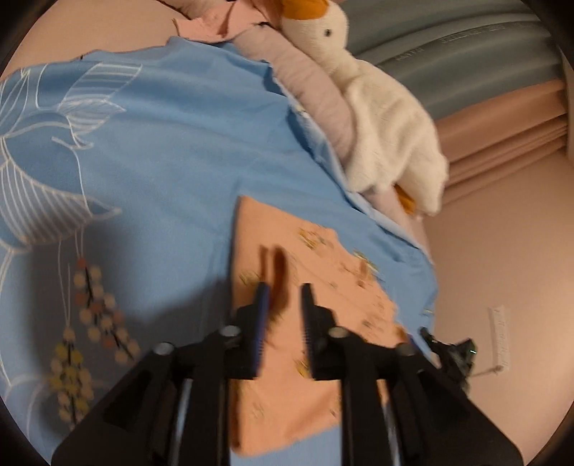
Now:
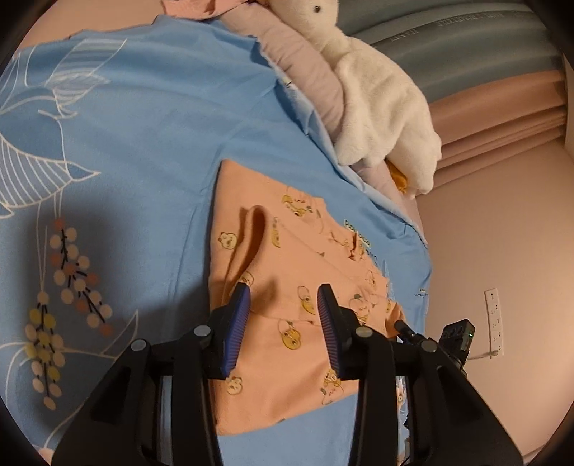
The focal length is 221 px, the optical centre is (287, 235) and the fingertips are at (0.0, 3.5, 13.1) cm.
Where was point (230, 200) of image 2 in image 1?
[249, 238]
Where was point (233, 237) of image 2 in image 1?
[253, 274]
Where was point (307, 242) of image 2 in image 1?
[320, 275]
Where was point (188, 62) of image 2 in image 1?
[204, 92]
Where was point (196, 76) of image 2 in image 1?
[212, 107]
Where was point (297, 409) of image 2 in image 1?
[310, 431]
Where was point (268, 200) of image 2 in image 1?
[284, 236]
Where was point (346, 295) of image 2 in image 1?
[355, 322]
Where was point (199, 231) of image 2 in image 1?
[221, 270]
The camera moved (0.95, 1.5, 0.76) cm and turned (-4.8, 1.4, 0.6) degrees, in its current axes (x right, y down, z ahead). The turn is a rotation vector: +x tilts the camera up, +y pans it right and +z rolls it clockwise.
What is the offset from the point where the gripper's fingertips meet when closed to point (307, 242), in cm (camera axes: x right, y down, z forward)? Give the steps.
Same point in image 1: (320, 275)
Lens distortion: small
With the camera's turn undone = (320, 275) rotated by (4.8, -1.4, -0.6) degrees = (314, 256)
Disparity in y = 256 - 242 = 14 px
Pixels from centre = 256 - 235 = 21 px
Depth = (focal length × move down - pixels from centre × move ahead) / disparity = (221 × 1.5 - 21 × 0.76) / 14 = (331.5 - 15.96) / 14 = 315.54 / 14 = 22.5 cm
Right of the camera = (x - centre x) × depth / focal length = (307 - 287) × 22.5 / 221 = 2.0 cm
Down from the camera = (y - centre y) × depth / focal length = (242 - 235) × 22.5 / 221 = 0.7 cm
Offset = (right, down, depth) - fingertips = (2.0, 0.7, 22.5) - (0.0, 3.5, 13.1) = (2.0, -2.8, 9.4) cm
Would closing now pinch that exact spot? no
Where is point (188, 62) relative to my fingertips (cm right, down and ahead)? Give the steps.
Same point in image 1: (204, 92)
Lens distortion: too large to triangulate
Depth by eye ≈ 13.9 cm
Right of the camera ≈ -9.0 cm
Down from the camera ≈ -15.8 cm
Offset = (right, down, depth) - fingertips = (-9.0, -15.8, 13.9) - (0.0, 3.5, 13.1) = (-9.0, -19.3, 0.8) cm
Would closing now pinch that exact spot? no
